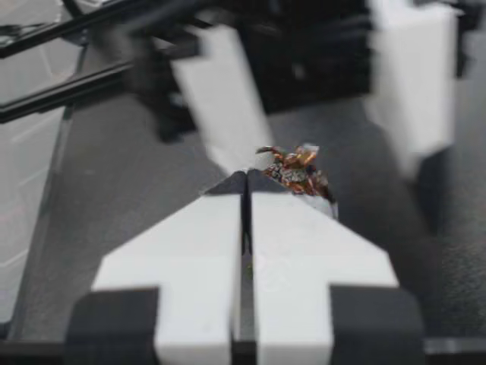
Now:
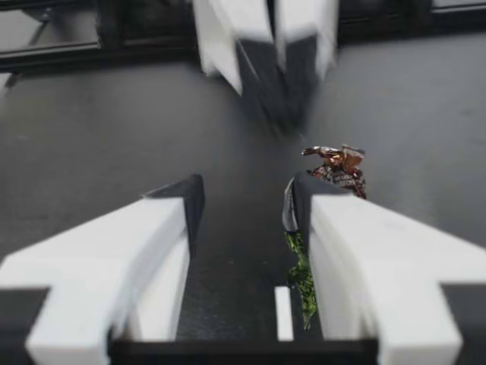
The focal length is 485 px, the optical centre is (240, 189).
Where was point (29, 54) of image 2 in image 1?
[78, 84]
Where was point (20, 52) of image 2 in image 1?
[68, 84]
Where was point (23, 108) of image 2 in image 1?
[84, 141]
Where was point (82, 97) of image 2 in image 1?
[135, 118]
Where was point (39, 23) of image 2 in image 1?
[80, 48]
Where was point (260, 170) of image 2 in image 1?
[326, 164]
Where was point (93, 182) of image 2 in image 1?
[163, 206]
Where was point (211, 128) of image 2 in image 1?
[267, 127]
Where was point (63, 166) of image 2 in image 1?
[132, 194]
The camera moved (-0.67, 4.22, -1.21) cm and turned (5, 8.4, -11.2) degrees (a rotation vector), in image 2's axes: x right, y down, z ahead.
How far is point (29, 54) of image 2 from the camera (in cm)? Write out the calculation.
In image 1: (78, 84)
Lens distortion: small
Without the rotation = (78, 84) rotated by (-5, -8.4, 11.2) degrees = (20, 85)
Disparity in y = 85 − 54 = 31 px
Pixels from centre = 85 − 189 = -104 px
Depth = (focal length × move down − pixels from centre × move ahead) ÷ disparity = (485 × 4.22 − (-104) × (-1.21)) ÷ 31 = (2046.7 − 125.84) ÷ 31 = 1920.86 ÷ 31 = 62.0 cm
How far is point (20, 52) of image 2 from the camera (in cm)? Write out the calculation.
In image 1: (68, 84)
Lens distortion: small
Without the rotation = (68, 84) rotated by (-5, -8.4, 11.2) degrees = (9, 83)
Disparity in y = 83 − 52 = 31 px
Pixels from centre = 83 − 189 = -106 px
Depth = (focal length × move down − pixels from centre × move ahead) ÷ disparity = (485 × 4.22 − (-106) × (-1.21)) ÷ 31 = (2046.7 − 128.26) ÷ 31 = 1918.44 ÷ 31 = 61.9 cm
